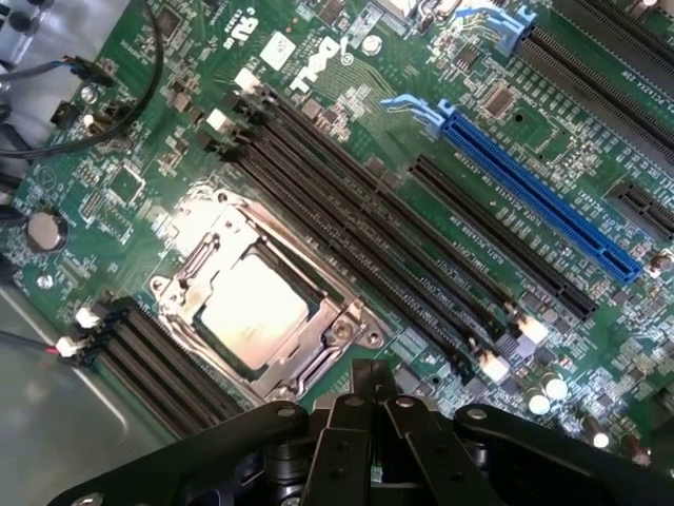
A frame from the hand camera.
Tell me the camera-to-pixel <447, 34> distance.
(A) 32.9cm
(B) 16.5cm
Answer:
(B) 16.5cm
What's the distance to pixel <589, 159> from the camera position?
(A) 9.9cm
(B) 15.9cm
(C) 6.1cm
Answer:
(B) 15.9cm
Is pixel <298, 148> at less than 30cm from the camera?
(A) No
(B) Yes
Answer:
(B) Yes
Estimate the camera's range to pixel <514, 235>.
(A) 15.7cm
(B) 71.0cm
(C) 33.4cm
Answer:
(A) 15.7cm
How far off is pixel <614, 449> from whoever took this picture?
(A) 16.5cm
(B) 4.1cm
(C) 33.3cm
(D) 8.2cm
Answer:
(A) 16.5cm
